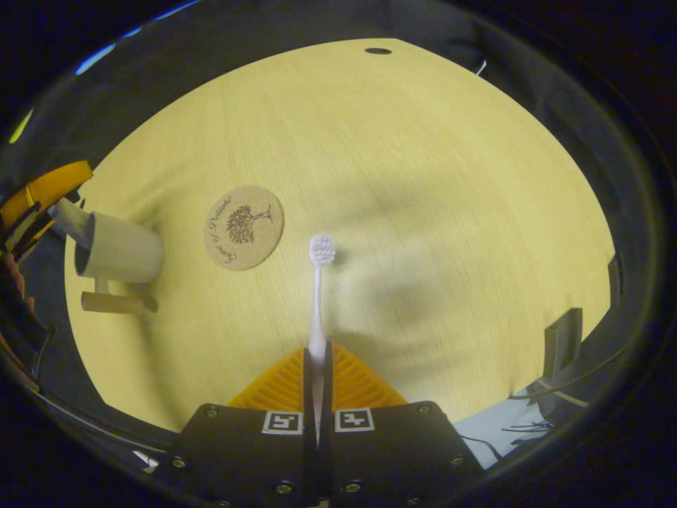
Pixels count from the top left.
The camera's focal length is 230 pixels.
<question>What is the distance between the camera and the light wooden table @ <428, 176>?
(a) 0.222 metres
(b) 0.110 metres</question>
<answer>a</answer>
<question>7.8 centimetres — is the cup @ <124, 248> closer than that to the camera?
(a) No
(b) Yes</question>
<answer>a</answer>
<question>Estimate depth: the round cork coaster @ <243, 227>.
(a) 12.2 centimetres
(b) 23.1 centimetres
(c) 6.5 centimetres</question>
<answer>b</answer>
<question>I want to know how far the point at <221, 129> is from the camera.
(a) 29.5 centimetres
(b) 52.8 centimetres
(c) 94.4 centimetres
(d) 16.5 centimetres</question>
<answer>a</answer>
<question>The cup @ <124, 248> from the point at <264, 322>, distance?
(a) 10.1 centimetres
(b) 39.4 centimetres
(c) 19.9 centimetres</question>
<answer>c</answer>
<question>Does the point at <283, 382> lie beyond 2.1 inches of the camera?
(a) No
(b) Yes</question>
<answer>b</answer>
